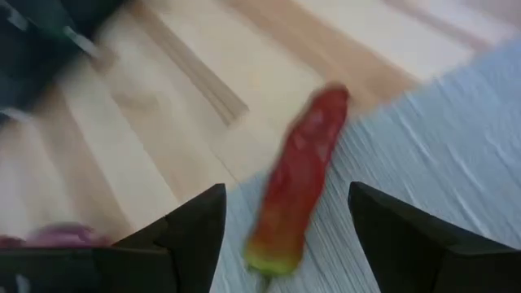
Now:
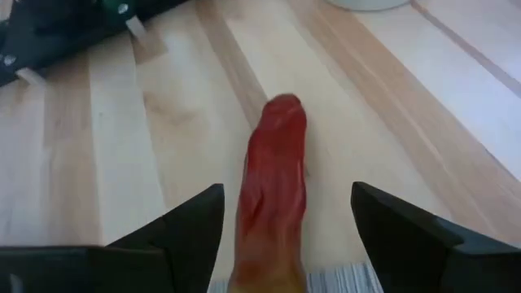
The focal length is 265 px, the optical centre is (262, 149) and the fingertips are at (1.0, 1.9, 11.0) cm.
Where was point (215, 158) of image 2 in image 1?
[191, 133]
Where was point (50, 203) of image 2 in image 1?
[74, 199]
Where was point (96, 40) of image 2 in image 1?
[57, 68]
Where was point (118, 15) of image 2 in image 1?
[66, 38]
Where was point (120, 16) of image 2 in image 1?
[68, 38]
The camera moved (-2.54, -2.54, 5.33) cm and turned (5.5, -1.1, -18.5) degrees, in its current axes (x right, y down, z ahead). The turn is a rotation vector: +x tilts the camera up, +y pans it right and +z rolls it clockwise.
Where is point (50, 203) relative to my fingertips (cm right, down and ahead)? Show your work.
Same point in image 1: (74, 199)
Lens distortion: small
Corrected for the turn = (74, 199) rotated by (-5.5, 1.1, 18.5) degrees = (69, 163)
Parallax in y = 163 − 203 = -40 px
Pixels from centre = 163 − 149 = 14 px
Depth = (focal length × move down − pixels from centre × move ahead) / parallax = (265 × (-2.54) − 14 × 5.33) / (-40) = (-673.1 − 74.62) / (-40) = -747.72 / (-40) = 18.7 cm
Right of the camera ≈ -15.3 cm
Down from the camera ≈ 3.9 cm
From the fingertips = (right, down, depth) − fingertips = (-15.3, 3.9, 18.7) − (1.0, 1.9, 11.0) = (-16.3, 2.0, 7.7) cm
Is that point where the fingertips would close? no
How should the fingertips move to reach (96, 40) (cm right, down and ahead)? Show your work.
Same point in image 1: (57, 68)
Lens distortion: small
Corrected for the turn = (57, 68) rotated by (-5.5, 1.1, 18.5) degrees = (102, 39)
Parallax in x = 102 − 96 = 6 px, too small to triangulate
Depth ≈ 23.9 cm
Right of the camera ≈ -15.3 cm
Down from the camera ≈ -10.0 cm
From the fingertips = (right, down, depth) − fingertips = (-15.3, -10.0, 23.9) − (1.0, 1.9, 11.0) = (-16.3, -11.9, 12.9) cm
Is that point where the fingertips would close? no
